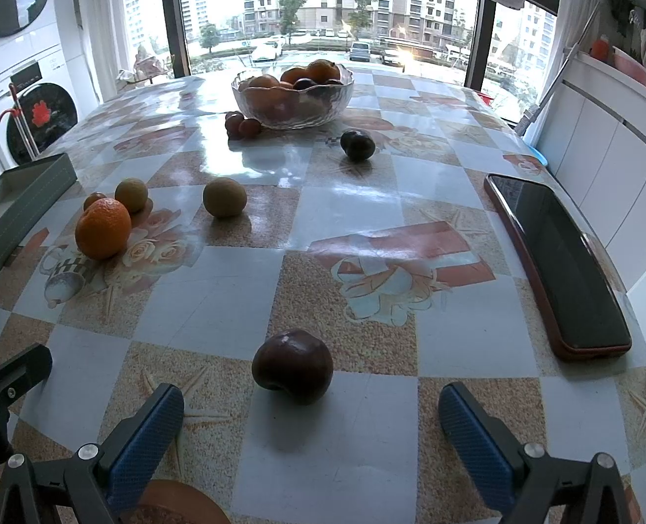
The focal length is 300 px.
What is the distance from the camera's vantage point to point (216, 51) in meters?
2.32

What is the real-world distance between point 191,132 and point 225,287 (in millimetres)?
231

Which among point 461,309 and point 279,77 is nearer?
point 461,309

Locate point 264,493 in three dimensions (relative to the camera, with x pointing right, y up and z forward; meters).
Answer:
(-0.020, -0.080, 0.082)

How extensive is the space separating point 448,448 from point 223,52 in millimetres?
3319

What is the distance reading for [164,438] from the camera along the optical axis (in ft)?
0.27

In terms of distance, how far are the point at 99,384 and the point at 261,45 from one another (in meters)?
3.63

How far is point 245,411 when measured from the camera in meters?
0.10

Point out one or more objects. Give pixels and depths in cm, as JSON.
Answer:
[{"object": "phone", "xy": [563, 264], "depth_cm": 15.0}, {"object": "dark plum", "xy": [293, 366], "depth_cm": 9.6}, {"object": "checked tabletop", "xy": [357, 462], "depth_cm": 9.2}]

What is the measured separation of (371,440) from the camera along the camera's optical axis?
3.84 inches

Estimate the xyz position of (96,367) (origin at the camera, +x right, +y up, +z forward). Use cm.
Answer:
(-11.0, -4.8, 11.0)

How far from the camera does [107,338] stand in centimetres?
12.1

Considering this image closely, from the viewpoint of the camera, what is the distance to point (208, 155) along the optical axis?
9.62 inches

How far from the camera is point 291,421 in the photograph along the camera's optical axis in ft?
0.33

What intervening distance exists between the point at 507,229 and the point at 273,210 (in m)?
0.16

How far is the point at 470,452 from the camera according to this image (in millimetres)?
74

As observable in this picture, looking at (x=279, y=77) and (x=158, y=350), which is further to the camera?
(x=279, y=77)

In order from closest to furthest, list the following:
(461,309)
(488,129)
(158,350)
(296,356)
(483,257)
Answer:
(296,356), (158,350), (461,309), (483,257), (488,129)
